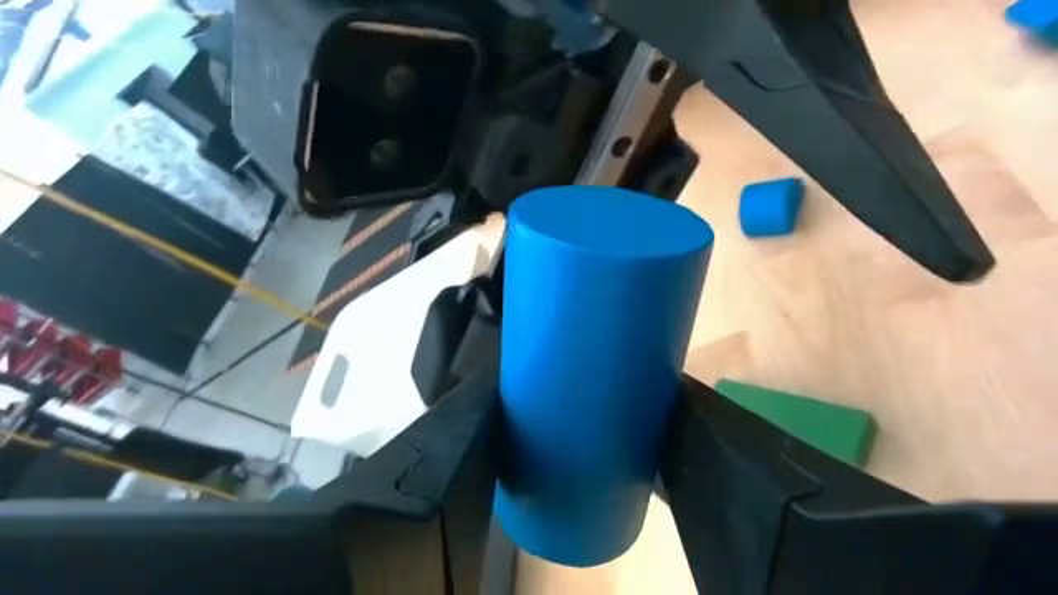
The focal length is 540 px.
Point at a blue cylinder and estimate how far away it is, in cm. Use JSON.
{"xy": [607, 247], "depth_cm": 7.3}
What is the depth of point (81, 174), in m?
4.445
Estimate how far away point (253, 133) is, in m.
0.121
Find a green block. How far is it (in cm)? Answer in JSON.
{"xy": [832, 427], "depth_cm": 23.3}
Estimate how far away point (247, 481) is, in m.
2.834
